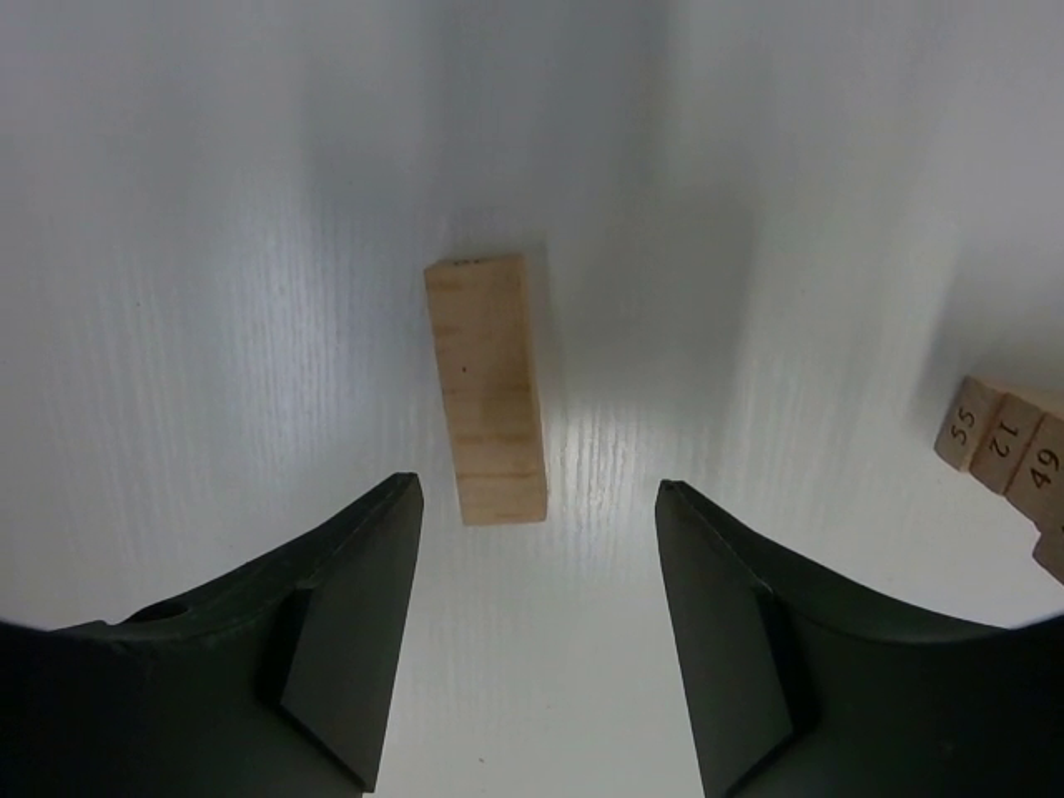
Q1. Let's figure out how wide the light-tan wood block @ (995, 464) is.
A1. 11 mm.

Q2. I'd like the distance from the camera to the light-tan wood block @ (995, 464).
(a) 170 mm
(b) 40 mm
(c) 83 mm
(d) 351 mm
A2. a

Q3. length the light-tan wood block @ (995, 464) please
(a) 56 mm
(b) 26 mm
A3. b

